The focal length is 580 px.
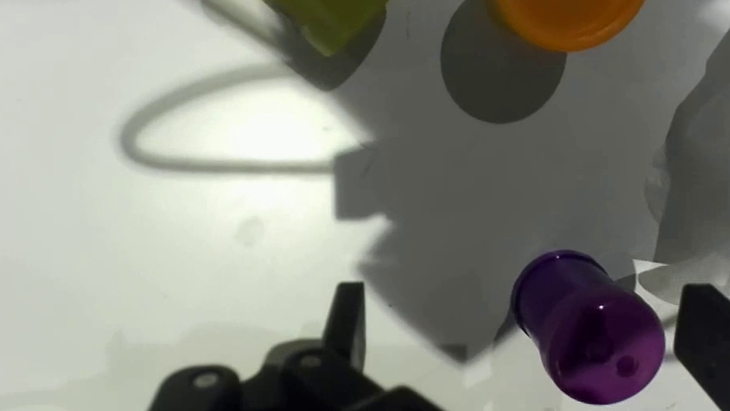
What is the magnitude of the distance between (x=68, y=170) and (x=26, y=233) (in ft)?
0.110

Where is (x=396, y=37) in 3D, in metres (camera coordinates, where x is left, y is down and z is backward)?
(-0.013, -0.067, -0.236)

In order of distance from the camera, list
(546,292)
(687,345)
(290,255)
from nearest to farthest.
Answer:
(687,345) < (546,292) < (290,255)

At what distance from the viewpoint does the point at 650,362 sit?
205 mm

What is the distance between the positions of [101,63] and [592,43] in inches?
7.27

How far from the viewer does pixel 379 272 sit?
10.19 inches

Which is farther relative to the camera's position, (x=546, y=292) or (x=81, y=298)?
(x=81, y=298)

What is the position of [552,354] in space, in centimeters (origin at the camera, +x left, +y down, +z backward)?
(-6.9, 5.5, -20.8)

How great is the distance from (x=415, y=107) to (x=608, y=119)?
8.2cm

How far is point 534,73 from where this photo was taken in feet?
0.781

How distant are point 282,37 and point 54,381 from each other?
184 mm

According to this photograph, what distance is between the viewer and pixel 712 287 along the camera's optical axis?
0.142 m

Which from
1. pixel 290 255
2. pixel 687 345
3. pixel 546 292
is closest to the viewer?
pixel 687 345

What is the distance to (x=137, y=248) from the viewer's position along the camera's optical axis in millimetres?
258

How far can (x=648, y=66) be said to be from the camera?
0.776 feet

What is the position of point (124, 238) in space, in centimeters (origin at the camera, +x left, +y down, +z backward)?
(10.1, 1.4, -25.7)

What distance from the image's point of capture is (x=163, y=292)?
0.860 ft

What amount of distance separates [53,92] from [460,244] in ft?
0.577

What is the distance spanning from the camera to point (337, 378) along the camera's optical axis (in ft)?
0.359

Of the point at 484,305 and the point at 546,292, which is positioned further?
the point at 484,305

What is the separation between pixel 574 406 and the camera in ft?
0.899

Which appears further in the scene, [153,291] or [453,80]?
[153,291]

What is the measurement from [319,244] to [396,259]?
0.113 ft
